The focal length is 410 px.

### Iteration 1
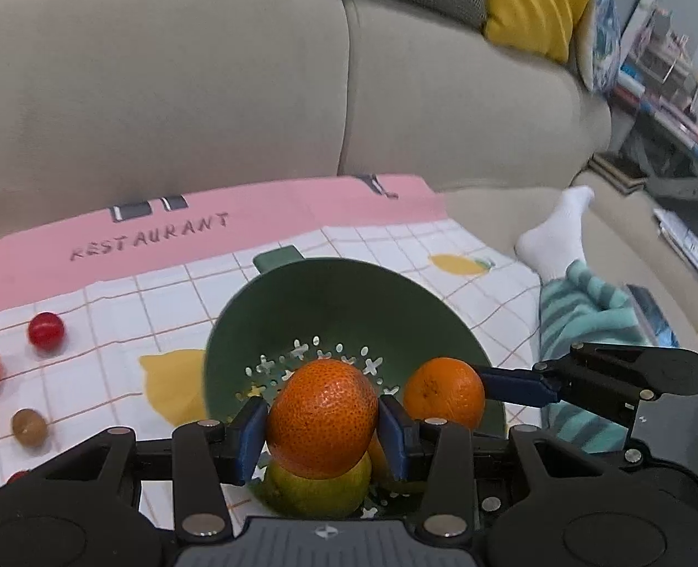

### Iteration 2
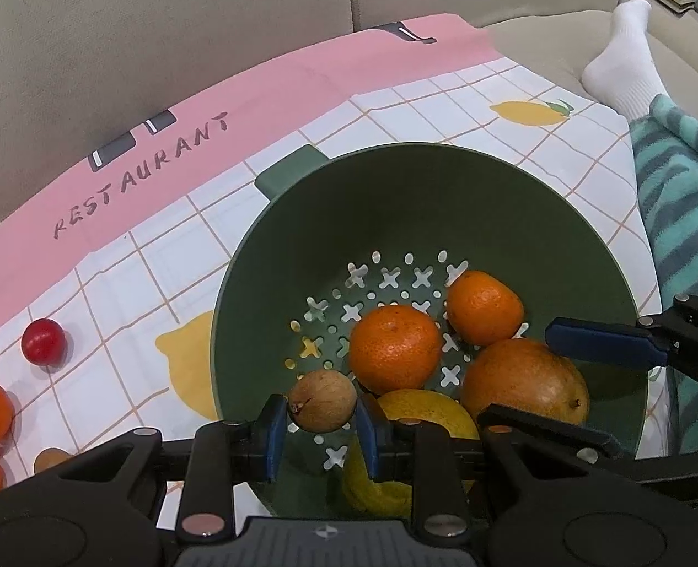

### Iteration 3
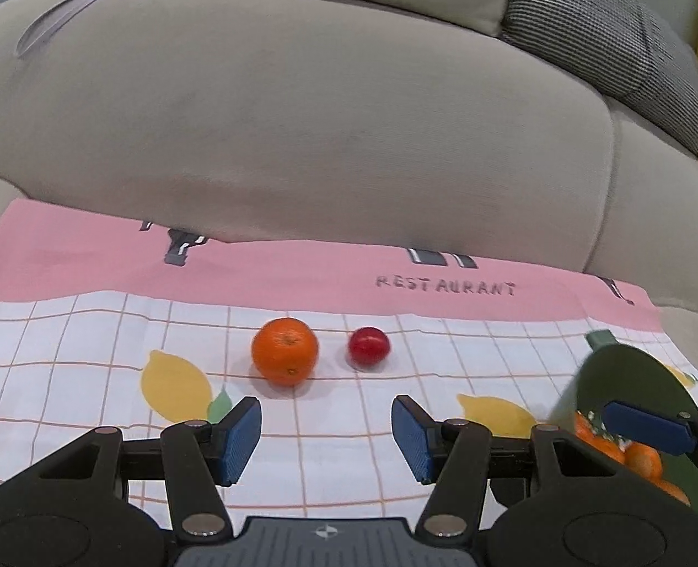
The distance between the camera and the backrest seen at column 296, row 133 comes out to 404 millimeters.
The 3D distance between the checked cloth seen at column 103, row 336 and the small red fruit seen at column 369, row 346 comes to 203 millimeters.
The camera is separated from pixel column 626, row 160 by 502 millimeters.
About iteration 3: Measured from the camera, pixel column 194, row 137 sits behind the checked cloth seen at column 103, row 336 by 115 millimeters.
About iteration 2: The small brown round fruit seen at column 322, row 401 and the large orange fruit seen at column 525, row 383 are 91 millimeters apart.
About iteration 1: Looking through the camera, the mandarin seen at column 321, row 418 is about 126 millimeters away.
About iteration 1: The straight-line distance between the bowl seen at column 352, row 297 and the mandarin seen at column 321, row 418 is 188 millimeters.
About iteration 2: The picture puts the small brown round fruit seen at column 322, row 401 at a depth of 143 millimeters.
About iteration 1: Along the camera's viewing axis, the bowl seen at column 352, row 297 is 310 millimeters out.
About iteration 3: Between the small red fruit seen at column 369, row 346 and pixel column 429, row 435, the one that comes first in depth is pixel column 429, row 435.
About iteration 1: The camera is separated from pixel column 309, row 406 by 128 millimeters.
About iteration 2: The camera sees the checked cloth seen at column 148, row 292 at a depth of 235 millimeters.
